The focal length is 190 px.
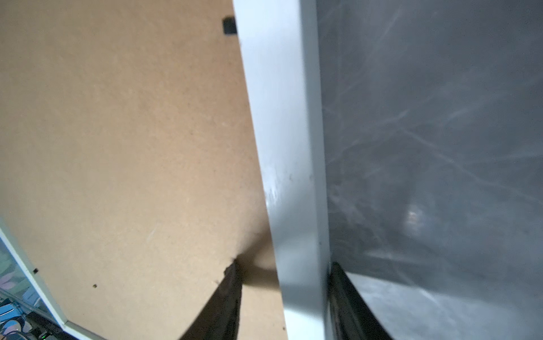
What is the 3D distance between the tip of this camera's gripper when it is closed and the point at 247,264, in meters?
0.019

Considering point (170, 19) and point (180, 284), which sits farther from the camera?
point (180, 284)

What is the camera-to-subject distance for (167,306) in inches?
5.31

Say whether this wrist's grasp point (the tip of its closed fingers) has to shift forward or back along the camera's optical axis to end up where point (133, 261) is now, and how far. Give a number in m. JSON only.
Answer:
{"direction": "forward", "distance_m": 0.032}

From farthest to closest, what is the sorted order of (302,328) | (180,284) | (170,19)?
(180,284)
(302,328)
(170,19)

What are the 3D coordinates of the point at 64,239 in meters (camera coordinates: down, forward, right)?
(0.057, 0.153, -0.178)

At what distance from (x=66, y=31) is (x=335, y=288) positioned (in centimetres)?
14.9

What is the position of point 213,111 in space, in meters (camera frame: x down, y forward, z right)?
(-0.019, 0.071, -0.027)

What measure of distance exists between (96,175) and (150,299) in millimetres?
94

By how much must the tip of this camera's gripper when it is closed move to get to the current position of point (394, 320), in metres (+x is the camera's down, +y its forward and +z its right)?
(0.025, 0.003, 0.058)

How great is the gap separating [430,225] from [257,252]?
0.077 meters

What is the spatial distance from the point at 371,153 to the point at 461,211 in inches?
1.52

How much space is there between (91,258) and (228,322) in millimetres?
150

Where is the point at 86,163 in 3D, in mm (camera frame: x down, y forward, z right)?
(0, 104, -109)

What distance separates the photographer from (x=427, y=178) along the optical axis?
72 mm

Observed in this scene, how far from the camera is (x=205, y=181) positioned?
0.279 feet

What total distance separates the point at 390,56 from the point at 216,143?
0.069m

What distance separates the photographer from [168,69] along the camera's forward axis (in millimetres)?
70

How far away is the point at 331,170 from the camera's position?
0.272 feet

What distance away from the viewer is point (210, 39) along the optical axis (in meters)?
0.062

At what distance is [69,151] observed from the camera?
0.347 ft

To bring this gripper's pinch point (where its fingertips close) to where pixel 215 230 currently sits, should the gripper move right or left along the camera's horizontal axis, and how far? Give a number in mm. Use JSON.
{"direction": "left", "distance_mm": 34}

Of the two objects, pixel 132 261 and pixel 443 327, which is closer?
pixel 443 327

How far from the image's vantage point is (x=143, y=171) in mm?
92

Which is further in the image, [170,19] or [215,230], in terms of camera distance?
[215,230]

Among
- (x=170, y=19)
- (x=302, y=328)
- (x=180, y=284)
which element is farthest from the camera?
(x=180, y=284)

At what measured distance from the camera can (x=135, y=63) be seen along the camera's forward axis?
7.3cm
